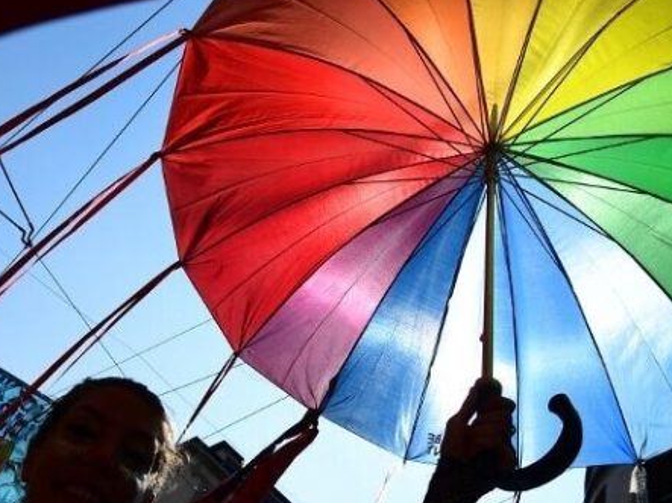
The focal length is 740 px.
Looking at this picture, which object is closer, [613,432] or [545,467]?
[545,467]

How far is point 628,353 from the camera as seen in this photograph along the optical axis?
4924mm

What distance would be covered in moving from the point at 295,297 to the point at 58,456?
3334mm

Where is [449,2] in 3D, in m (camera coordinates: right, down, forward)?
(0.64, -1.42, 4.32)

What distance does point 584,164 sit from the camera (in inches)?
196

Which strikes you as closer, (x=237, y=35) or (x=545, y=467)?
(x=545, y=467)

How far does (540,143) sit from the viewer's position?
4925 millimetres

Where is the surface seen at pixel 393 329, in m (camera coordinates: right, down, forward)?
(0.39, 0.55, 5.24)

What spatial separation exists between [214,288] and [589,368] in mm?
2528

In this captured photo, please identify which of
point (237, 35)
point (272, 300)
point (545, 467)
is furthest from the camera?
point (272, 300)

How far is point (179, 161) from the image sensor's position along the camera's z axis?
15.3 ft

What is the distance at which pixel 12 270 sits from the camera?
361 centimetres

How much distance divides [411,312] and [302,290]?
0.80 m

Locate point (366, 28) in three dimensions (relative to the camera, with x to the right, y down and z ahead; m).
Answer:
(0.17, -1.29, 4.35)

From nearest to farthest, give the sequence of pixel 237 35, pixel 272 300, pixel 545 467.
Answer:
pixel 545 467, pixel 237 35, pixel 272 300

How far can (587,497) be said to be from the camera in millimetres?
15952

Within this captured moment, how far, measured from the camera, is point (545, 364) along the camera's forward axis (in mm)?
5089

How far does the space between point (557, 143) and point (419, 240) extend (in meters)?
1.12

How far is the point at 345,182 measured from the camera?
200 inches

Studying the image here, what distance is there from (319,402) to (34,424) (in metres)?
6.13

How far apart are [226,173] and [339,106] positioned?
834mm

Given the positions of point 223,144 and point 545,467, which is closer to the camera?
point 545,467

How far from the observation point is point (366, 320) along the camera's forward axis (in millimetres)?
5221
